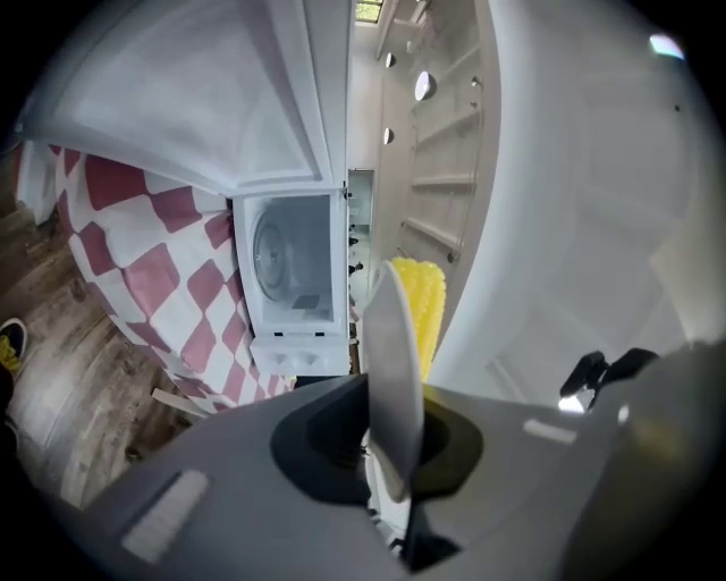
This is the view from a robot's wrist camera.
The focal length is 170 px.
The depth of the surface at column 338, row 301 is 0.377 m.
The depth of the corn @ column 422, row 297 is 0.106 m.
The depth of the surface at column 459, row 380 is 2.677 m.
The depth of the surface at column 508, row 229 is 1.259 m.
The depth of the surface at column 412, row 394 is 0.073 m.
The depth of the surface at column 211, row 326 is 0.250 m.
